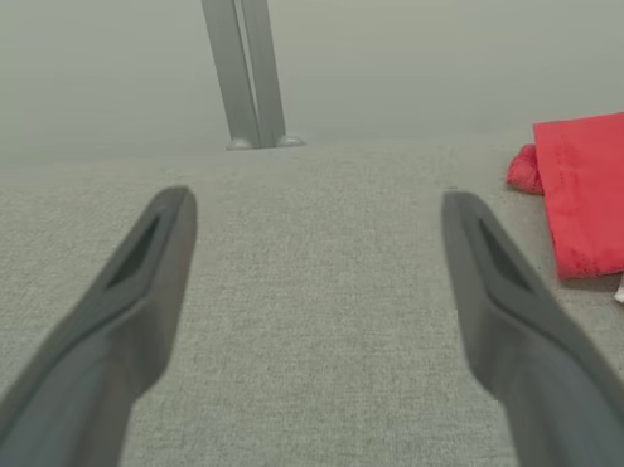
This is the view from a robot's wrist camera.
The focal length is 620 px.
**Depth to the surface at (52, 295), please. In mm, please.**
The camera is 352 millimetres from the surface at (52, 295).

**What depth would a depth sensor at the camera report for the surface at (204, 378), in mm?**
I'd estimate 289 millimetres.

**For this image, determine the depth of the surface at (377, 273). In mm, please.**
It's about 338 millimetres away.

**Estimate the distance between the camera and the surface at (153, 282). In mm, please.**
About 88 millimetres.

**does the camera sit more than 200 millimetres from the surface at (212, 273)
True or false?**
True

**how far the surface at (276, 273) from the surface at (153, 282)
In mm, please.**
Close to 258 millimetres.

